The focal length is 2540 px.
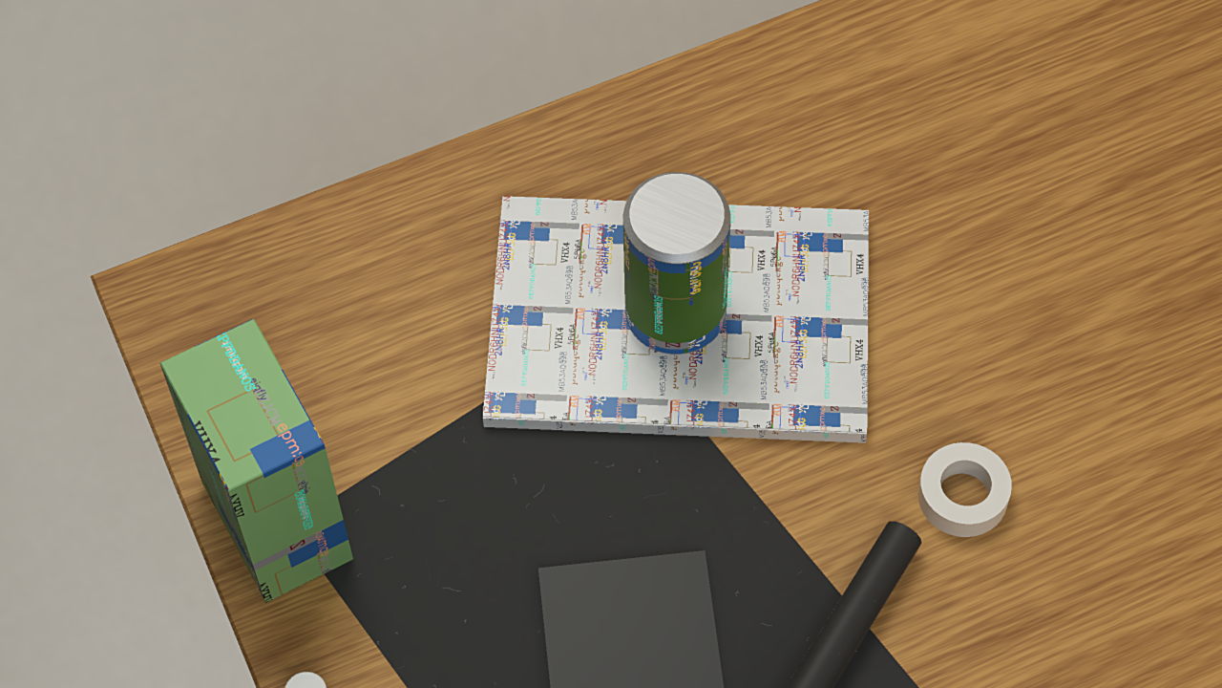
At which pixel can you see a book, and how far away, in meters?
(718, 389), 1.632 meters

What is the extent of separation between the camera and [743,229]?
1.690m

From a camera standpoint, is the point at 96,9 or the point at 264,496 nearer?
the point at 264,496

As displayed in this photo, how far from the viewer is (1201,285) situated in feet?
5.509

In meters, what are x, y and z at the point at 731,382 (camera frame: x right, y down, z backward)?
(0.078, 0.025, -1.634)

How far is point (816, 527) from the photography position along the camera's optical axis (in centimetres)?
159.7

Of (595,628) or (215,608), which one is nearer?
(595,628)

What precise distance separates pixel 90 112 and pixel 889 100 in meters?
1.177

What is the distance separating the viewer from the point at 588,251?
168.4cm

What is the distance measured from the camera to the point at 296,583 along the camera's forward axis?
1.577 metres

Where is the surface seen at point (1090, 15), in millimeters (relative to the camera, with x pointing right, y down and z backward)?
(337, -230, -1788)

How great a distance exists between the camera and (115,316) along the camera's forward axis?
1.681 m

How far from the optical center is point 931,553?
1.588m

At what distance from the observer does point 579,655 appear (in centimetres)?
155.1

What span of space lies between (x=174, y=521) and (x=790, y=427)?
3.223 feet

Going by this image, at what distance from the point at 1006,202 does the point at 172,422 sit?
573 mm

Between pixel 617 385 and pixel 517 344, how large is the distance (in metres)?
0.071

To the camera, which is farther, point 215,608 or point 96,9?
point 96,9
